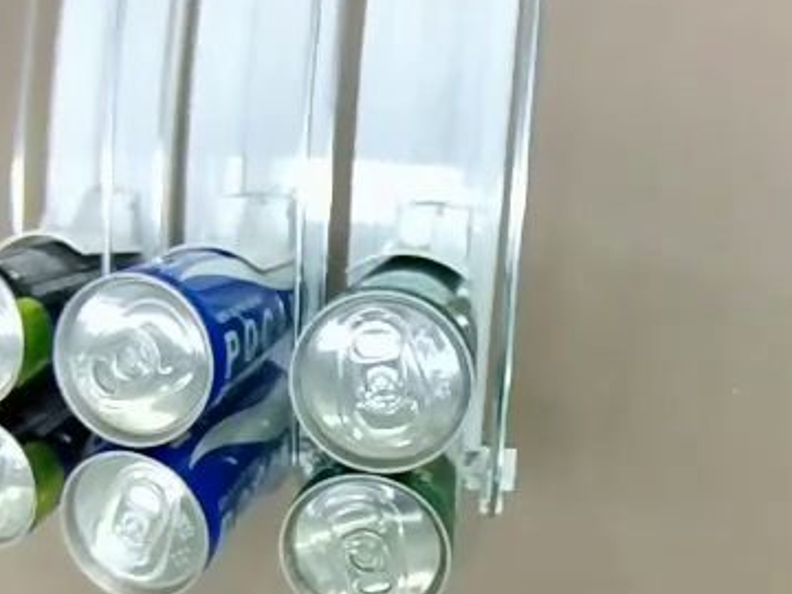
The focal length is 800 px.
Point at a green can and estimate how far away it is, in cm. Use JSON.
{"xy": [366, 537], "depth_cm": 22.8}
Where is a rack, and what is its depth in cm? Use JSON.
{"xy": [293, 71], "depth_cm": 31.6}
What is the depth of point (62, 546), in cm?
39.0
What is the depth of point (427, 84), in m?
0.318
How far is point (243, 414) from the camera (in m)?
0.279
